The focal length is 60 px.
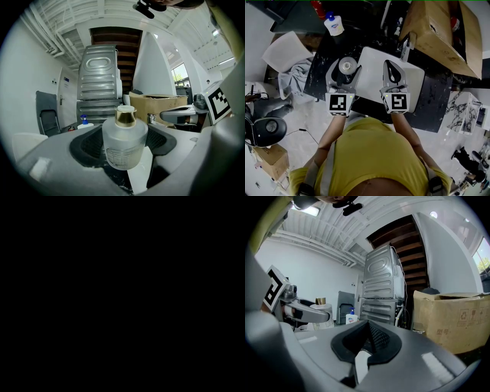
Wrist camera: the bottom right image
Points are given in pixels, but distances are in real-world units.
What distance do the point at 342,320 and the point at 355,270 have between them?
213.7 centimetres

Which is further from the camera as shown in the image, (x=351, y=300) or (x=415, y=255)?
(x=351, y=300)

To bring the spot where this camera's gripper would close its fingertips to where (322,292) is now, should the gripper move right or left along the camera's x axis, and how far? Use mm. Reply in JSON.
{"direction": "left", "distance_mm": 1417}

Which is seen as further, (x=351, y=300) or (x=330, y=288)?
(x=351, y=300)

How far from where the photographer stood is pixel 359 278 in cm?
266.3

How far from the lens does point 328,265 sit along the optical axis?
1656 millimetres

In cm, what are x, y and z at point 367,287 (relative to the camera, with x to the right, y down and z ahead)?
(-1.1, -7.5, 80.4)

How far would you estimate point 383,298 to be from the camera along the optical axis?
626mm

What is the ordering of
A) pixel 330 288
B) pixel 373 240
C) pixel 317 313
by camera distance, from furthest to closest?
pixel 330 288, pixel 373 240, pixel 317 313

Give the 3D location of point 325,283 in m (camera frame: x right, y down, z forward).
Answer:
(-1.369, -0.307, 1.606)

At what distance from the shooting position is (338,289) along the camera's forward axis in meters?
1.930

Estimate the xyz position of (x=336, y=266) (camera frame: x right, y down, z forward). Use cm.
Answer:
(-118.7, -95.9, 186.8)

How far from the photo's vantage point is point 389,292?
582 millimetres

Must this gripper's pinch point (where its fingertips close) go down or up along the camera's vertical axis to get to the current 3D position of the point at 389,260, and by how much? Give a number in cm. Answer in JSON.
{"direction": "up", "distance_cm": 45.6}

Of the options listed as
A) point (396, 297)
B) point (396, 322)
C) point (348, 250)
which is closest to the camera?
point (396, 322)

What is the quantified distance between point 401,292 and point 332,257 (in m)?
2.316

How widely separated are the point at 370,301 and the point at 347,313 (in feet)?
4.971

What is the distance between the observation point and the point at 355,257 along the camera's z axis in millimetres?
1732

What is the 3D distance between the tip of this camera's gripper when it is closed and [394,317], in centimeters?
50.3

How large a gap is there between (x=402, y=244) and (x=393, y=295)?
1.428m

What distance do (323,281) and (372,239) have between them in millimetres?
1913

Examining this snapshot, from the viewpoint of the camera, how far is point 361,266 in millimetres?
2644

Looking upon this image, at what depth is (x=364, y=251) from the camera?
1827mm

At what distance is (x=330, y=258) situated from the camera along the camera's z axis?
1686mm

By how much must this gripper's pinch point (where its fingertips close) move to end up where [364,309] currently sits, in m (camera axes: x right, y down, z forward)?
(-0.046, 0.175, 0.670)

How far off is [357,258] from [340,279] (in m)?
0.976

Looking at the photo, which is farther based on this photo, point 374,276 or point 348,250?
point 348,250
